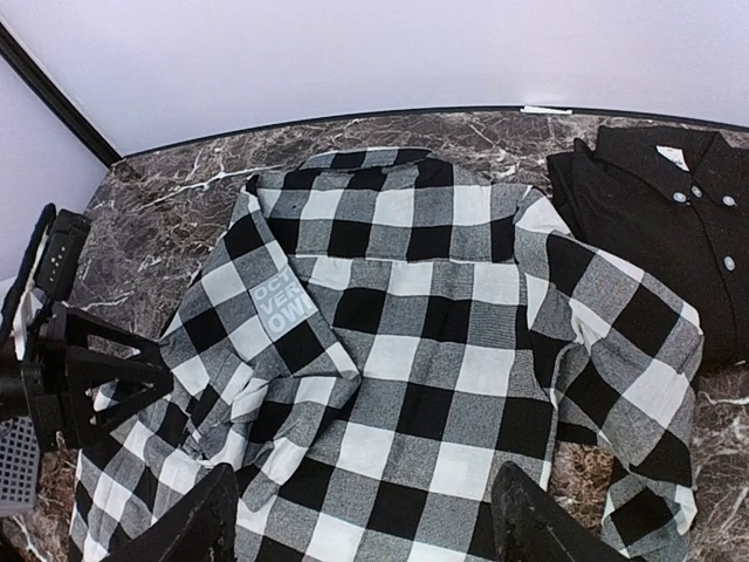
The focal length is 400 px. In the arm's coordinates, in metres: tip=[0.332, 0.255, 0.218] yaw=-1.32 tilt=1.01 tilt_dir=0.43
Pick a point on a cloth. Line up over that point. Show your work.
Cloth: pixel (396, 321)
Spot straight below the gripper: (441, 490)
Gap right in the picture ≈ -0.030 m
Gap up in the picture ≈ 0.142 m
Picture right, in the arm's axes = (cos(yaw), sin(yaw)) = (cos(-1.32), sin(-1.32)) = (0.248, -0.969)
Picture up, in the arm's axes = (-sin(yaw), cos(yaw)) = (0.969, 0.248)
Move = gap right × picture right + gap up × picture up = -0.030 × (0.248, -0.969) + 0.142 × (0.969, 0.248) = (0.130, 0.064) m
New position = tip + move = (0.332, 0.255) + (0.130, 0.064) = (0.462, 0.319) m
Distance to move = √(0.130² + 0.064²) = 0.145 m
Lined up already (within 0.02 m)? 0.145 ≥ 0.02, so no
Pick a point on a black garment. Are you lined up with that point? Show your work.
Black garment: pixel (674, 221)
Spot straight below the gripper: (441, 490)
Gap right in the picture ≈ 0.222 m
Gap up in the picture ≈ 0.174 m
Picture right, in the arm's axes = (cos(yaw), sin(yaw)) = (cos(-1.32), sin(-1.32)) = (0.248, -0.969)
Picture up, in the arm's axes = (-sin(yaw), cos(yaw)) = (0.969, 0.248)
Move = gap right × picture right + gap up × picture up = 0.222 × (0.248, -0.969) + 0.174 × (0.969, 0.248) = (0.224, -0.172) m
New position = tip + move = (0.332, 0.255) + (0.224, -0.172) = (0.556, 0.083) m
Distance to move = √(0.224² + (-0.172)²) = 0.282 m
Lined up (within 0.02 m)? 0.282 ≥ 0.02, so no
